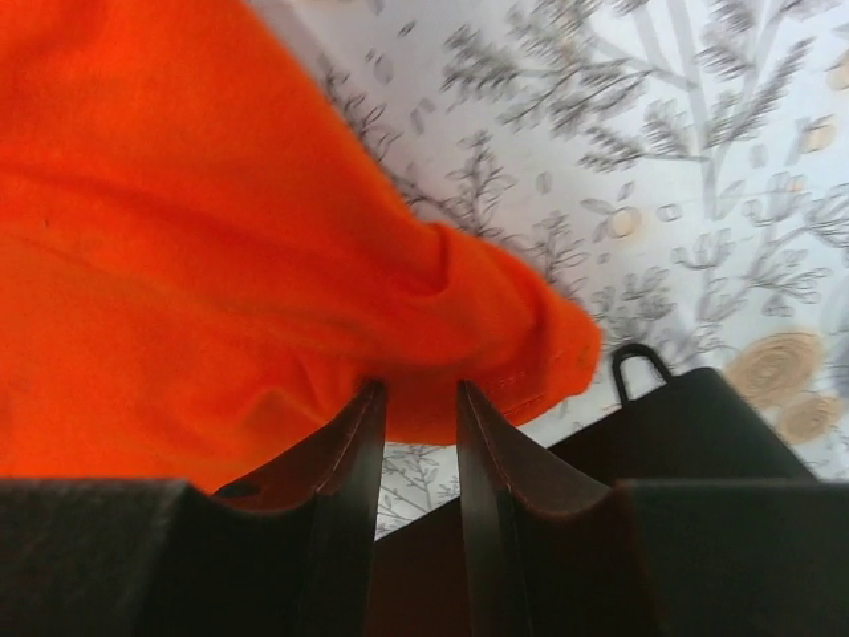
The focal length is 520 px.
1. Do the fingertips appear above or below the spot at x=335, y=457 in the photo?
In the photo, the fingertips are above the spot at x=335, y=457.
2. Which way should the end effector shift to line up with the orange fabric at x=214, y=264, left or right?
My answer: left.
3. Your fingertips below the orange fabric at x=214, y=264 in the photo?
Yep.
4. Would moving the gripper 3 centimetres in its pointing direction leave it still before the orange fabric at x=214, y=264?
Nope.
